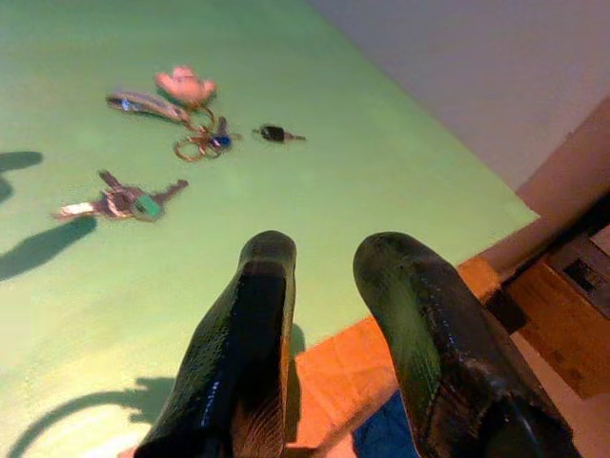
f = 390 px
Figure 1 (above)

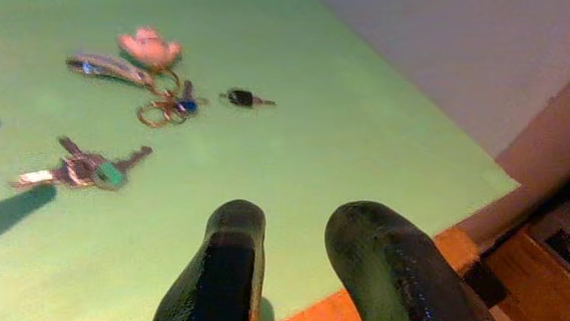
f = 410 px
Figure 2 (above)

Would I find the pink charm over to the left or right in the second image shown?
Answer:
left
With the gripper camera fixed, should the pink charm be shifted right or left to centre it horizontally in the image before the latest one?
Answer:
right
